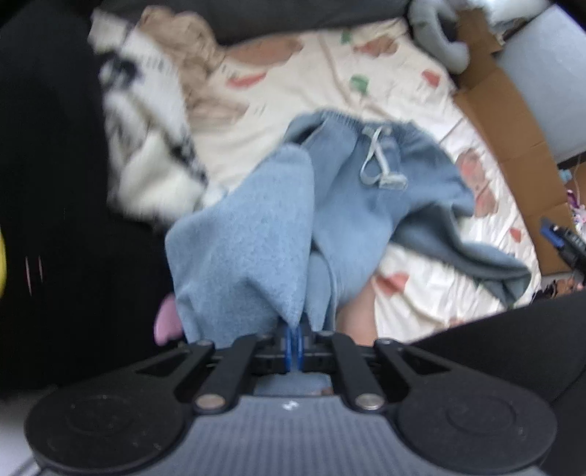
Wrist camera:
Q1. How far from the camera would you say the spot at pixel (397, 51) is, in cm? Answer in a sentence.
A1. The camera is separated from the spot at pixel (397, 51) by 57.7 centimetres.

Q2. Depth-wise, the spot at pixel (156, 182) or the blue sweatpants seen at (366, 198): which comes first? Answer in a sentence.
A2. Comparing the spot at pixel (156, 182) and the blue sweatpants seen at (366, 198), the smaller distance from the camera belongs to the spot at pixel (156, 182).

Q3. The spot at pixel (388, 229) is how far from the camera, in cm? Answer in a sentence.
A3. Relative to the camera, the spot at pixel (388, 229) sits at a depth of 45.7 centimetres.

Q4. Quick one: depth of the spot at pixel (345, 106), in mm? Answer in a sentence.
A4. The spot at pixel (345, 106) sits 530 millimetres from the camera.

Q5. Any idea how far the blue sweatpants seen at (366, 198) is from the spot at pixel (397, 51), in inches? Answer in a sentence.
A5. The real-world distance between the blue sweatpants seen at (366, 198) and the spot at pixel (397, 51) is approximately 20.7 inches.

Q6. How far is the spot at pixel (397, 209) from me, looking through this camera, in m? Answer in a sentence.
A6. The range from the camera to the spot at pixel (397, 209) is 0.460 metres.

